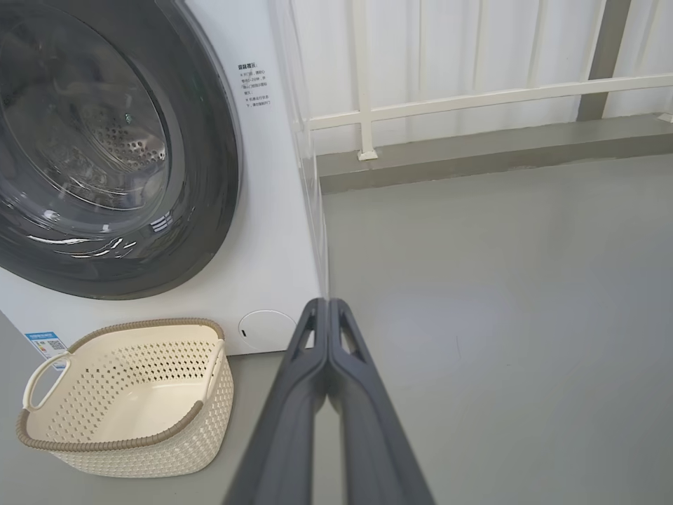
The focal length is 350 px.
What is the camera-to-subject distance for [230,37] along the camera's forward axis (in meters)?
0.354

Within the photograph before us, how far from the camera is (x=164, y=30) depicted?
1.025ft

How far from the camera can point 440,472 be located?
434mm

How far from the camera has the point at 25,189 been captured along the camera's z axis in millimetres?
455

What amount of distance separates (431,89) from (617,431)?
1.031m

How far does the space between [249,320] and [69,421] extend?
0.314m

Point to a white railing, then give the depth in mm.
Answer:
(499, 95), 1085 mm

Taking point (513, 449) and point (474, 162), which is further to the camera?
point (474, 162)

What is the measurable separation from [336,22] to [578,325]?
955 mm

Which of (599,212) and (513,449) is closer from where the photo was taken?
(513,449)

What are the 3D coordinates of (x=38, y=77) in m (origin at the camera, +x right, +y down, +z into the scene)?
(-0.355, -0.210, 0.379)

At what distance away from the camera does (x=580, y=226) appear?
84.3cm

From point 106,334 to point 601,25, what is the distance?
5.003 ft

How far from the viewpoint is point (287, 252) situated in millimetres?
499

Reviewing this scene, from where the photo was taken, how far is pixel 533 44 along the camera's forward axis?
1070 millimetres

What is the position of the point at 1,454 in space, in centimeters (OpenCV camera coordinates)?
(-56.0, 34.1, 52.2)

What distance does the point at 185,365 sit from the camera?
1.963ft

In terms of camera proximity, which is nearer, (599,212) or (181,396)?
(181,396)
